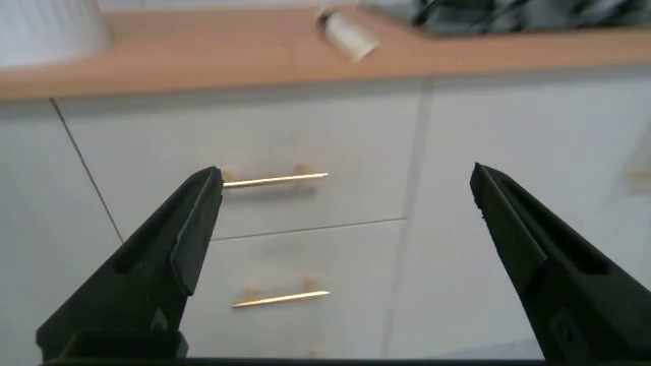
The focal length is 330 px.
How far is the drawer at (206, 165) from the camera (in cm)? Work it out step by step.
Physical size ≈ 42.8 cm
Edge pixels: (90, 172), (409, 153)
Size in pixels = sqrt((409 - 90)^2 + (172 - 153)^2) = 320 px
Distance from the camera = focal length * physical size / size in pixels = 330 * 42.8 / 320 = 44.1 cm
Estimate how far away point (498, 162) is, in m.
0.530
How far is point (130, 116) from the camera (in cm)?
38.4
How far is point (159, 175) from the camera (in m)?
0.432
